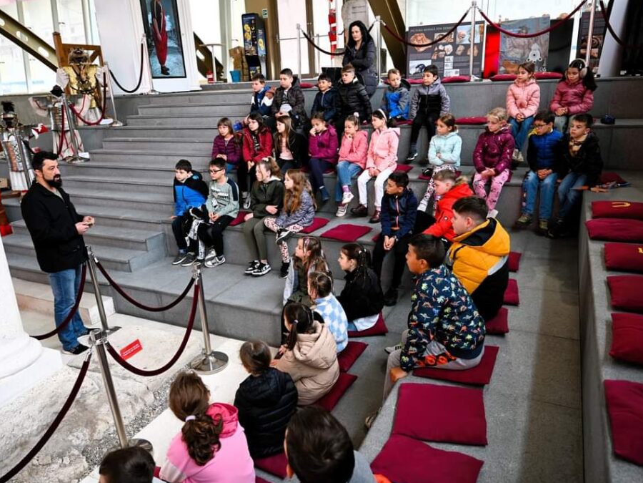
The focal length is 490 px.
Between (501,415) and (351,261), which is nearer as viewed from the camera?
(501,415)

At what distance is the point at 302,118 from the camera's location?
7.32 metres

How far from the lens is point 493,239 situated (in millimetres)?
3429

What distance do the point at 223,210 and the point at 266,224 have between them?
0.70 meters

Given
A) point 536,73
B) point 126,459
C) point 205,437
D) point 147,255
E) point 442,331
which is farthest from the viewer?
point 536,73

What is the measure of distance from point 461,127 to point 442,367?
459 cm

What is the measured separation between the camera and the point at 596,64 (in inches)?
308

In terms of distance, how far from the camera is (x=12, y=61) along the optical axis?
1629cm

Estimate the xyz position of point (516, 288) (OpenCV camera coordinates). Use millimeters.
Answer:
(1759, 418, 4384)

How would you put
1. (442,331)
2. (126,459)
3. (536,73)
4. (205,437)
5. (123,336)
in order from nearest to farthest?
(126,459)
(205,437)
(442,331)
(123,336)
(536,73)

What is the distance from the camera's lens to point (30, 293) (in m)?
6.10

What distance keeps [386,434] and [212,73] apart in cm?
1294

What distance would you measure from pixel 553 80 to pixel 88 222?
6463mm

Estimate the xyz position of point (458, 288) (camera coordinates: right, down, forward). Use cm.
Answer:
(83, 28, 295)

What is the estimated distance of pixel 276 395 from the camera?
121 inches

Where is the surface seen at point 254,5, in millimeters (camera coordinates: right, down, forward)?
(-1752, -6195, 12956)

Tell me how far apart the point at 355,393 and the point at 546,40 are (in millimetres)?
7190

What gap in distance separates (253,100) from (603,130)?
17.4 feet

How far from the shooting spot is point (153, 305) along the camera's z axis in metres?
5.69

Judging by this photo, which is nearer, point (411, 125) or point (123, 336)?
point (123, 336)

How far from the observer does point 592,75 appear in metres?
6.23

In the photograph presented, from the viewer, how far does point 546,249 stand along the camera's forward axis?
17.4ft

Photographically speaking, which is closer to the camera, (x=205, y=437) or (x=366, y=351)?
(x=205, y=437)
